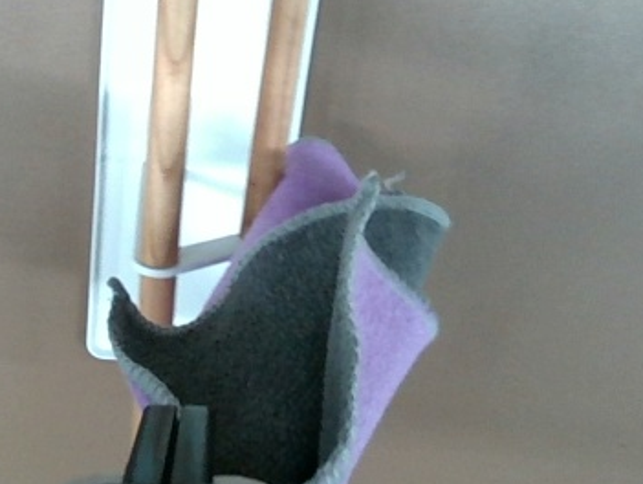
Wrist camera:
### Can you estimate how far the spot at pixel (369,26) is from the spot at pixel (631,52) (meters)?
0.145

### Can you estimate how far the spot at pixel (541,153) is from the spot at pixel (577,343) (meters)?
0.133

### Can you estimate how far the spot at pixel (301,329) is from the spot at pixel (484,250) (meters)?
0.275

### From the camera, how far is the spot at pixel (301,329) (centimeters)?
18.1

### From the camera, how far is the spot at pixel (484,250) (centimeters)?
43.6

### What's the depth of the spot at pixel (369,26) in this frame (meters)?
0.371

